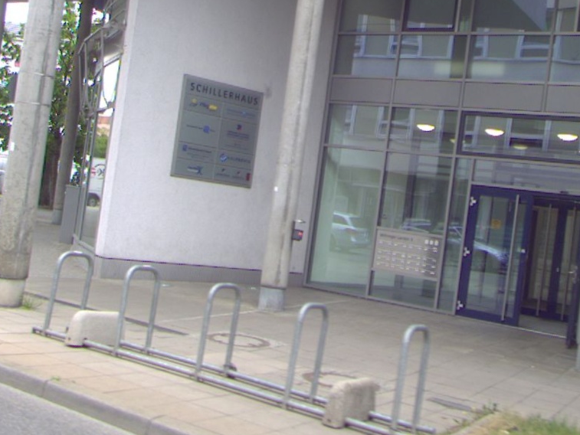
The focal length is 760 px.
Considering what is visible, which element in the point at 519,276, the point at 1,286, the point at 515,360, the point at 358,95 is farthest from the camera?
the point at 358,95

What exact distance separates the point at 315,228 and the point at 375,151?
1.89 metres

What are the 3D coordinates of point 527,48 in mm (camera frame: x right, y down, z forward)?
(4100, -2794, 12799)

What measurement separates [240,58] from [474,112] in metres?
4.30

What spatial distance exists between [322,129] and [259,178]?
1702mm

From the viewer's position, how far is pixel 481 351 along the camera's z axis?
32.8ft

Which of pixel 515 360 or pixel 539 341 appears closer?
pixel 515 360

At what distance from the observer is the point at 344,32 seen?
1606 centimetres

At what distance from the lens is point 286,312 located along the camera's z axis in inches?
444

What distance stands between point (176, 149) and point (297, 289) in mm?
3521

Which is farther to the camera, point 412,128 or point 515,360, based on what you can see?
point 412,128

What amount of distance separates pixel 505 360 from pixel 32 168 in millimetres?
6199

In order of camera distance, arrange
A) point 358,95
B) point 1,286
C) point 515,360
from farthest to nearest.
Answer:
point 358,95 → point 515,360 → point 1,286

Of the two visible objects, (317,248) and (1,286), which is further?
(317,248)

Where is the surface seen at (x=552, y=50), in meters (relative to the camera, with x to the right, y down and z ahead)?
(4.42, -2.70, 12.50)

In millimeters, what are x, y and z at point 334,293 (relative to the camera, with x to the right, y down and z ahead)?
(862, 1393, 14389)

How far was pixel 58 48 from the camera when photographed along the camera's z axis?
8915 mm

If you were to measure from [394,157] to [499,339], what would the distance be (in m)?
5.79

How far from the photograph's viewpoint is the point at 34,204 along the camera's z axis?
8841mm

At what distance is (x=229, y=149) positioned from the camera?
44.7 feet

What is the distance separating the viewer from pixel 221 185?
44.9ft

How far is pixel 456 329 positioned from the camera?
11.6 m

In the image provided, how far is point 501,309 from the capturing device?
1516 centimetres
